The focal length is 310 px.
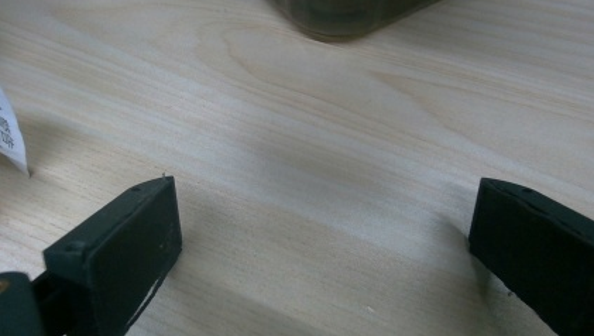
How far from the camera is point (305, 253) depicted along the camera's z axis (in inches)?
3.78

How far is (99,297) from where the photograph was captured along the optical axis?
5.3 centimetres

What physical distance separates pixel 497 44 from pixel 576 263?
0.114 meters

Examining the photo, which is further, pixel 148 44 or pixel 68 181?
pixel 148 44

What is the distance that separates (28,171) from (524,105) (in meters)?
0.190

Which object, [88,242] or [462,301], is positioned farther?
[462,301]

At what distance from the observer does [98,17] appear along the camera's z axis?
14.7 cm

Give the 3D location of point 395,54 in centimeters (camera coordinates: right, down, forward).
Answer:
(4.4, -5.0, 13.5)

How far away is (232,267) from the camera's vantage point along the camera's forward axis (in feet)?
0.309

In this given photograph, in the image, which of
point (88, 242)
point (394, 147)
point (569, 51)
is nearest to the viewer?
point (88, 242)

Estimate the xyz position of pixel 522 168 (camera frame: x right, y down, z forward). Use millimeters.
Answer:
(81, 0, 109)

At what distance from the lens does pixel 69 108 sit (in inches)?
4.83

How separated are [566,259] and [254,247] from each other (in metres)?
0.076

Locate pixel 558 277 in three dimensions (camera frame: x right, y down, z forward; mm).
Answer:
(53, 22, 62)

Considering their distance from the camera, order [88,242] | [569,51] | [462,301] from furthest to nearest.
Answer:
[569,51] → [462,301] → [88,242]

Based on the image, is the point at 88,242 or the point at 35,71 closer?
the point at 88,242

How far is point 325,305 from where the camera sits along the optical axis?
0.089 m

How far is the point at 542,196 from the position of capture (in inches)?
2.77

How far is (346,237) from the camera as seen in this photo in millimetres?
98

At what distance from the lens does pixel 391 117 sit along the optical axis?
0.119 meters

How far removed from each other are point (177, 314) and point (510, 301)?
0.097 meters

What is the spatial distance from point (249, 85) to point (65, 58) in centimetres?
8.4
